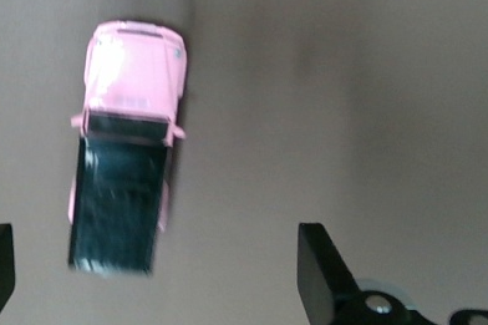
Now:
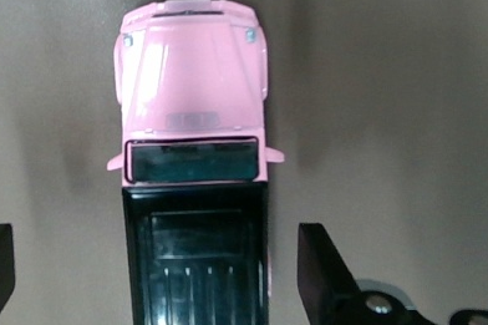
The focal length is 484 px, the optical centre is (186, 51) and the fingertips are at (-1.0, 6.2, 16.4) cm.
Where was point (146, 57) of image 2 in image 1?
[109, 57]
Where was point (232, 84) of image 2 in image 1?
[160, 83]
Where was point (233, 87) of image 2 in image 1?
[160, 86]
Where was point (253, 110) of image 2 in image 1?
[170, 101]
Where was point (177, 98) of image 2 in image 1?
[124, 87]
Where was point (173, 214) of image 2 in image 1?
[109, 157]
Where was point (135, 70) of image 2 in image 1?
[100, 63]
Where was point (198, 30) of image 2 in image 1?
[145, 45]
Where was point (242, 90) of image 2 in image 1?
[165, 88]
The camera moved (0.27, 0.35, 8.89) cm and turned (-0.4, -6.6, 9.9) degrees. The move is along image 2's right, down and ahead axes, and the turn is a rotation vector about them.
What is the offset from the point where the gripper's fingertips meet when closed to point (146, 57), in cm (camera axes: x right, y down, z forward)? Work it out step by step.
Match in image 1: (109, 57)
Lens distortion: small
Without the rotation = (109, 57) rotated by (0.4, 6.6, -9.9) degrees = (167, 62)
Shift in x = 167 - 146 = 21 px
Pixels from centre = 167 - 186 = -19 px
Depth = (focal length · move right - pixels from centre · move ahead) / shift = (484 · 0.27 - (-19) · 8.89) / 21 = (130.68 - (-168.91)) / 21 = 299.59 / 21 = 14.3 cm
Right of the camera = (x - centre x) · depth / focal length = (146 - 186) · 14.3 / 484 = -1.2 cm
Down from the camera = (y - centre y) · depth / focal length = (57 - 51) · 14.3 / 484 = 0.2 cm
From the fingertips = (right, down, depth) - fingertips = (-1.2, 0.2, 14.3) - (-1.0, 6.2, 16.4) = (-0.2, -6.0, -2.1) cm
Would closing now pinch that exact spot? no
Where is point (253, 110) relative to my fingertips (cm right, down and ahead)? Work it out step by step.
Match in image 1: (170, 101)
Lens distortion: small
Without the rotation = (170, 101) rotated by (0.4, 6.6, -9.9) degrees = (234, 95)
Shift in x = 234 - 253 = -19 px
Pixels from centre = 234 - 186 = 48 px
Depth = (focal length · move right - pixels from centre · move ahead) / shift = (484 · 0.27 - 48 · 8.89) / (-19) = (130.68 - 426.72) / (-19) = -296.04 / (-19) = 15.6 cm
Right of the camera = (x - centre x) · depth / focal length = (253 - 186) · 15.6 / 484 = 2.2 cm
Down from the camera = (y - centre y) · depth / focal length = (110 - 51) · 15.6 / 484 = 1.9 cm
From the fingertips = (right, down, depth) - fingertips = (2.2, 1.9, 15.6) - (-1.0, 6.2, 16.4) = (3.2, -4.3, -0.8) cm
Would closing now pinch that exact spot? no
